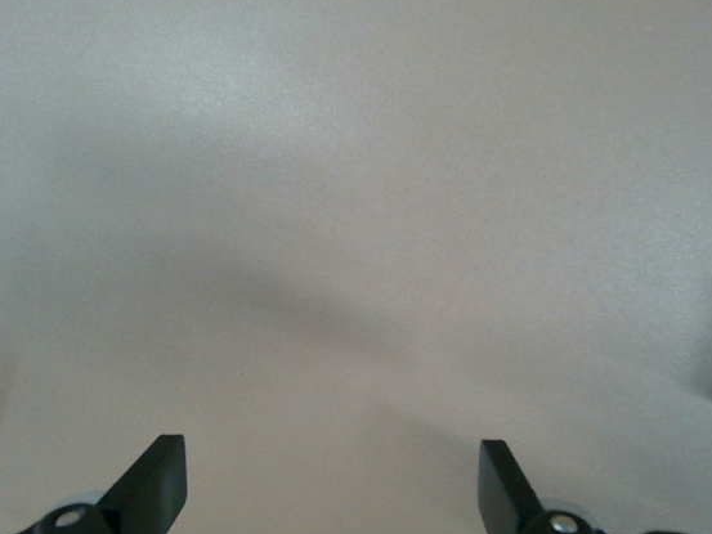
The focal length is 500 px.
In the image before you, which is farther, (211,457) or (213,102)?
(211,457)

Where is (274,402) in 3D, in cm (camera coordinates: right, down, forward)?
(-4.9, 8.1, 29.9)

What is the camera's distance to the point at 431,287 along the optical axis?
0.910 ft

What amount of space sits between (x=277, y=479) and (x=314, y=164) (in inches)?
7.52

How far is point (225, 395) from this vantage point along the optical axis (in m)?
0.304

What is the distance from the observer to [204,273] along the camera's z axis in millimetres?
300

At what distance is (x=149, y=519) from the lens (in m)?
0.125

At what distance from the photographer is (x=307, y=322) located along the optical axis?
29.2 centimetres

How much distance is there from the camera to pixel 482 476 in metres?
0.146

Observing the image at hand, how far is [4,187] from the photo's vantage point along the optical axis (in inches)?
12.52

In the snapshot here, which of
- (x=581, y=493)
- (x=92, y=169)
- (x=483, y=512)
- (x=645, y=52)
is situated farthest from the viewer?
(x=92, y=169)

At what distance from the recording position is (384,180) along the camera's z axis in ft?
0.907

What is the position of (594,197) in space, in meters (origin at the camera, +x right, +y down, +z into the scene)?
(0.125, -0.036, 0.259)

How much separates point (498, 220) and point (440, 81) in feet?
0.264

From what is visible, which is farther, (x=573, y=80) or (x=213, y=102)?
(x=213, y=102)

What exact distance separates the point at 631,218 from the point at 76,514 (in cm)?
26.5

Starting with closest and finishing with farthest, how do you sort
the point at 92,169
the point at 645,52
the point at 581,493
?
the point at 645,52 → the point at 581,493 → the point at 92,169

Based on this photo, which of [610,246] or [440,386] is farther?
[440,386]

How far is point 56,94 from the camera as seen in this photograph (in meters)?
0.306

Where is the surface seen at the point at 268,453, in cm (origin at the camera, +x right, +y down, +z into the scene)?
(-5.3, 11.4, 30.3)

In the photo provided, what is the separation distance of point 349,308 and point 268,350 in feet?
0.184

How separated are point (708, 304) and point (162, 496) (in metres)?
0.268

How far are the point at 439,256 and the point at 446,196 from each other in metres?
0.033
